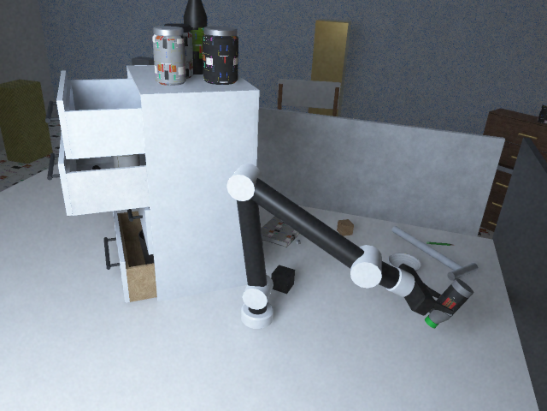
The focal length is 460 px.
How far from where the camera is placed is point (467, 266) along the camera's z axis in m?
1.406

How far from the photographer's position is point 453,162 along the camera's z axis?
188.0cm

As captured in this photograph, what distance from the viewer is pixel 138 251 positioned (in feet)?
4.673

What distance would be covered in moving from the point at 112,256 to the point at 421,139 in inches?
50.36

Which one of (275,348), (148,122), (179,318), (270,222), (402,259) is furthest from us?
(270,222)

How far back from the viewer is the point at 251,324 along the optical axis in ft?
3.752

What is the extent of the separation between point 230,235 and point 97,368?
0.445 meters

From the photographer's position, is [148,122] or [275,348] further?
[275,348]

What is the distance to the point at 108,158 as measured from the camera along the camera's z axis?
1333mm

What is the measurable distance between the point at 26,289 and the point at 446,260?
1241mm

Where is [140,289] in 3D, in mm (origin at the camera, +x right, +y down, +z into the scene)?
(-352, 223, 1206)

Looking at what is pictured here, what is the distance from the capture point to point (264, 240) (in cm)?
153.7

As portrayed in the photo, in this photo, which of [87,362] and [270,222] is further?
[270,222]

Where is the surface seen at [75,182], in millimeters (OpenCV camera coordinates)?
(-444, -51, 1022)

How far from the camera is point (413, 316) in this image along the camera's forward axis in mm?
1225

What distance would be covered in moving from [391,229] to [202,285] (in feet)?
2.384

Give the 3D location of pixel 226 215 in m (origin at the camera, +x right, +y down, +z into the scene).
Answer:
(-0.123, 0.026, 1.185)

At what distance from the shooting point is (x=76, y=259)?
1.387 meters

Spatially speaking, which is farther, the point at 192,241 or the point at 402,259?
the point at 402,259

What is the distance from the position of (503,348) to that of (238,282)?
705 millimetres

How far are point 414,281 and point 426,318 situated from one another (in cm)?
13.0

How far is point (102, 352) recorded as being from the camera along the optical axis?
1.057 meters

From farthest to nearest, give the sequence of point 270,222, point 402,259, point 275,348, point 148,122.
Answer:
point 270,222
point 402,259
point 275,348
point 148,122
